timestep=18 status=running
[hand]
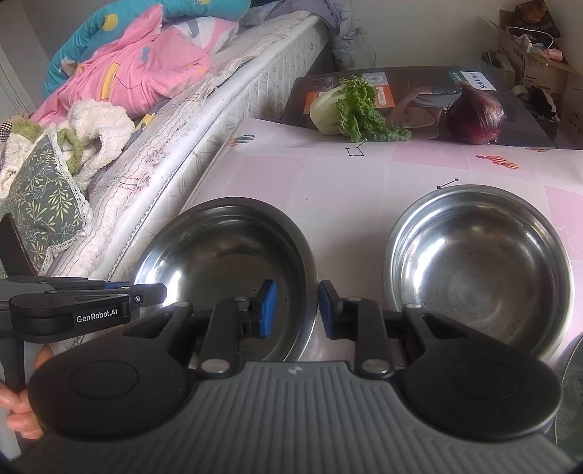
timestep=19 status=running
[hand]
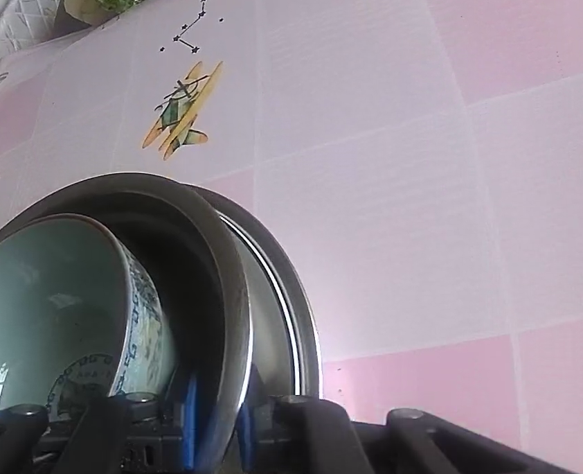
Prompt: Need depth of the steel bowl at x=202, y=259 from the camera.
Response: 5.9 inches

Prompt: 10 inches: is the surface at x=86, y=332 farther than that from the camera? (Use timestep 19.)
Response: no

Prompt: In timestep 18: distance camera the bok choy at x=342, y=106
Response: 15.1 inches

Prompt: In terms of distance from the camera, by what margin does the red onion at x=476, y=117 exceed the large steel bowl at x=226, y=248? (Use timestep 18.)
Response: 4.2 inches

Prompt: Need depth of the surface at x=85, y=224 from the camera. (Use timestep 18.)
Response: 13.0 inches

